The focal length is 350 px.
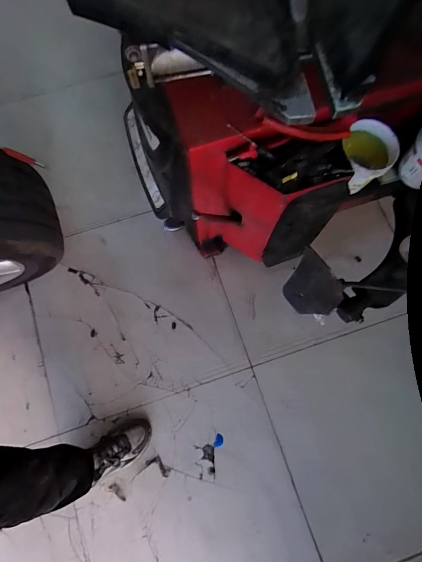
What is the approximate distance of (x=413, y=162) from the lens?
2.591 ft

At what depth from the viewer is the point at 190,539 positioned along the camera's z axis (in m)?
0.948

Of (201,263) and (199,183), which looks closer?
(199,183)

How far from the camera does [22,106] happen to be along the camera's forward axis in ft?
4.211

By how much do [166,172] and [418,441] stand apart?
3.100 feet

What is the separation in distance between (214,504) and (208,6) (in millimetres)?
1115

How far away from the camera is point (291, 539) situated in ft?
3.048

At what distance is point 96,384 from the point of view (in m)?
1.069

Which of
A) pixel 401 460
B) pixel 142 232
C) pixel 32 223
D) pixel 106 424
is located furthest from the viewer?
pixel 142 232

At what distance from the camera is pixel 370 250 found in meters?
1.123

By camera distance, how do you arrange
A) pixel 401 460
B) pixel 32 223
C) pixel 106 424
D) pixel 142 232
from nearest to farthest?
pixel 32 223 < pixel 401 460 < pixel 106 424 < pixel 142 232

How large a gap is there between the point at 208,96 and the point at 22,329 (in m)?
0.910

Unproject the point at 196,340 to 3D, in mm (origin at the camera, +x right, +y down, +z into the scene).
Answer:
(-46, 189, 1102)

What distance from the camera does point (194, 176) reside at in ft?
2.531

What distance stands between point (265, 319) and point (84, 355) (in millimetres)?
587

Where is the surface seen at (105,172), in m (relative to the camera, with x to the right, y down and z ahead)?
(-0.377, -0.389, 1.235)

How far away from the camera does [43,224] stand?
0.787 metres

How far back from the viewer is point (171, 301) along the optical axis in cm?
113.4

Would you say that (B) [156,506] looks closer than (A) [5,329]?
Yes

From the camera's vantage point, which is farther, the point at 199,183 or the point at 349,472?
the point at 349,472

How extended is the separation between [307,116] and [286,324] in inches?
29.76

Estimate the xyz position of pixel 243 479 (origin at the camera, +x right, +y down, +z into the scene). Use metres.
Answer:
(0.091, 0.561, 0.978)

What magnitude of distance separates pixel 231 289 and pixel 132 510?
70.6 centimetres
